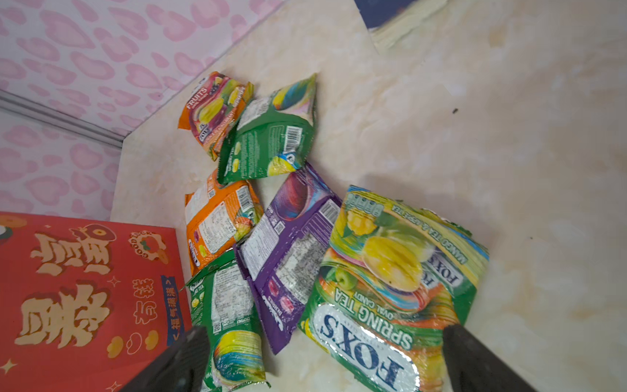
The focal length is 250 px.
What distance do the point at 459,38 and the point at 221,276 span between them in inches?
14.68

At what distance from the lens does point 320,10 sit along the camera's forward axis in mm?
369

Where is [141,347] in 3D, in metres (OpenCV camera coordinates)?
(-0.225, 0.187, 0.330)

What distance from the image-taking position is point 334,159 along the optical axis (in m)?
0.295

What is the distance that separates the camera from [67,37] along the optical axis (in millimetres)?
505

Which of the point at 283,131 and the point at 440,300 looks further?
the point at 283,131

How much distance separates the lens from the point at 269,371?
0.284 m

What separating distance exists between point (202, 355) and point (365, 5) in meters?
0.363

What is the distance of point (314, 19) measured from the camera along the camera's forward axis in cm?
37.2

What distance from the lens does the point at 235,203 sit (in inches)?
13.46

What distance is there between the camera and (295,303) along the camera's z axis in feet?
0.844

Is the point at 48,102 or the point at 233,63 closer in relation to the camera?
the point at 233,63

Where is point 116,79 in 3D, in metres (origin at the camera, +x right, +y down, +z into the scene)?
(-0.461, -0.255, 0.601)

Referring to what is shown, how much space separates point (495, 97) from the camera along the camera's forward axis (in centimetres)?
21.0

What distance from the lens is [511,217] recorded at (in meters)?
0.186

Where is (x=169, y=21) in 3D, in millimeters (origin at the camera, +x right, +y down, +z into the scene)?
(-274, -311, 485)

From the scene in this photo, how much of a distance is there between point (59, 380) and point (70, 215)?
579 millimetres

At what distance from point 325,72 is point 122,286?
38.0cm

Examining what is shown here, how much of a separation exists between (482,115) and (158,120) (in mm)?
685

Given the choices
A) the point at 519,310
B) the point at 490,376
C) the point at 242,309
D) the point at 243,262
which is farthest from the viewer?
the point at 243,262

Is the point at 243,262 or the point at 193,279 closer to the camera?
the point at 243,262

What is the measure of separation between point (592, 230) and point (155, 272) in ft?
1.607

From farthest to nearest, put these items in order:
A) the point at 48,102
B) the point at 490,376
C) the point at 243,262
the point at 48,102 > the point at 243,262 > the point at 490,376
